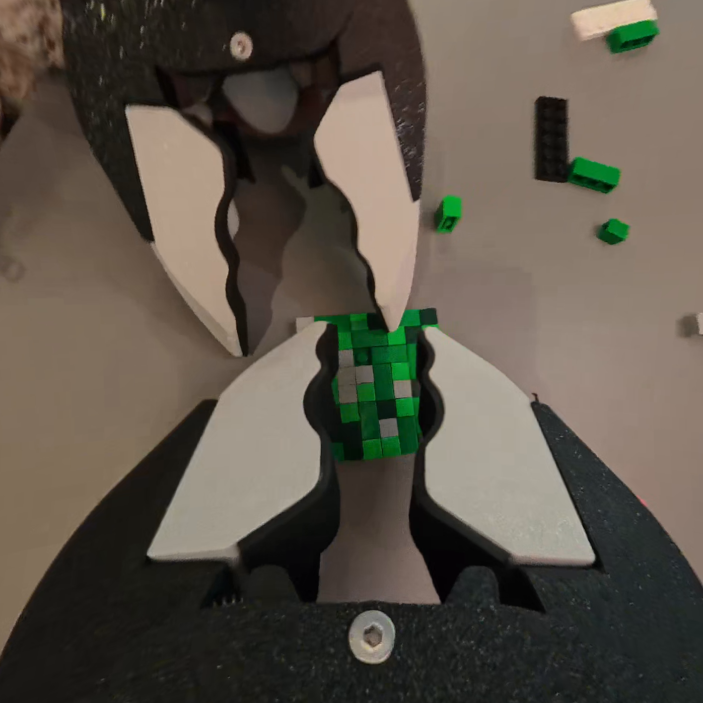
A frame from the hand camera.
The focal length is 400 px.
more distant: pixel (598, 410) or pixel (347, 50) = Pixel (598, 410).
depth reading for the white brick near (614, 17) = 0.22 metres.
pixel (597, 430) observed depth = 0.18 metres.
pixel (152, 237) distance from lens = 0.14 metres.
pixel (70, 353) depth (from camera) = 0.18 metres.
